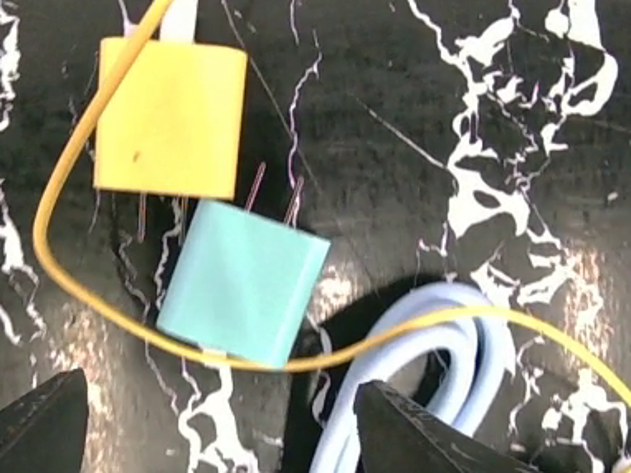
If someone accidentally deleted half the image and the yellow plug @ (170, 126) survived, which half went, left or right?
right
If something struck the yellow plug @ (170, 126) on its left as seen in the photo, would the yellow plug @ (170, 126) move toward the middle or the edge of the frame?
the middle
